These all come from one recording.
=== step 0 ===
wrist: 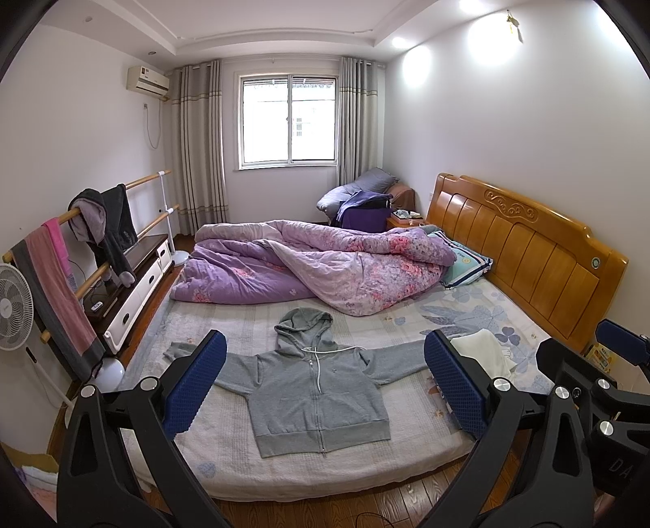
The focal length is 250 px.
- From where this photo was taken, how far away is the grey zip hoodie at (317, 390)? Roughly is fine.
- Roughly 0.8 m.
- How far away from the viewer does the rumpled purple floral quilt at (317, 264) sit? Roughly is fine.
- Roughly 1.4 m.
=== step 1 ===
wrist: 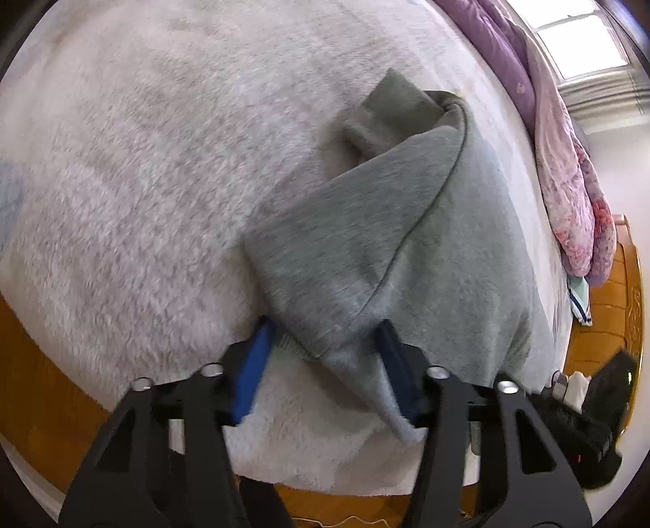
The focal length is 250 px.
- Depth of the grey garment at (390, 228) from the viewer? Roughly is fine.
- Roughly 0.1 m.
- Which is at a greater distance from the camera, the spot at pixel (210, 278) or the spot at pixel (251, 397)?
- The spot at pixel (210, 278).
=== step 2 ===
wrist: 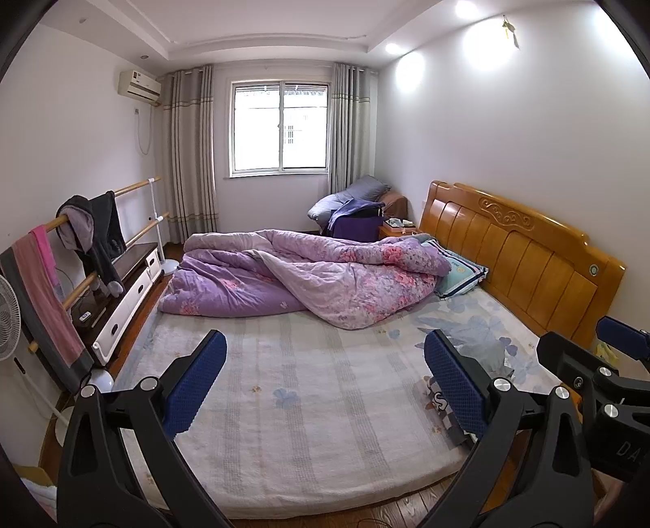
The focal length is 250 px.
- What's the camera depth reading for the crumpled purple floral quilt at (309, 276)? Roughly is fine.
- Roughly 1.3 m.
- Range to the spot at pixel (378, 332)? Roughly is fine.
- Roughly 1.2 m.
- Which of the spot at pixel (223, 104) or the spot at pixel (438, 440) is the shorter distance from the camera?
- The spot at pixel (438, 440).
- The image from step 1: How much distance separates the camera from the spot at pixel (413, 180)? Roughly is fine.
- Roughly 0.1 m.
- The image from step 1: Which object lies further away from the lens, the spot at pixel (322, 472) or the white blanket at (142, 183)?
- The spot at pixel (322, 472).
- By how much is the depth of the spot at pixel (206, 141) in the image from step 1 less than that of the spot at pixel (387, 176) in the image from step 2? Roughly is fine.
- 3.0 m.
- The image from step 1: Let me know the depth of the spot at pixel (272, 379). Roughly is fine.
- Roughly 0.1 m.
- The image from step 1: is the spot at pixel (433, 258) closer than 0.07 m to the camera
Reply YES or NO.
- NO.
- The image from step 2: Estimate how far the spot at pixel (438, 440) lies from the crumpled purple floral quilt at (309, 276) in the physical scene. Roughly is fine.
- Roughly 1.0 m.
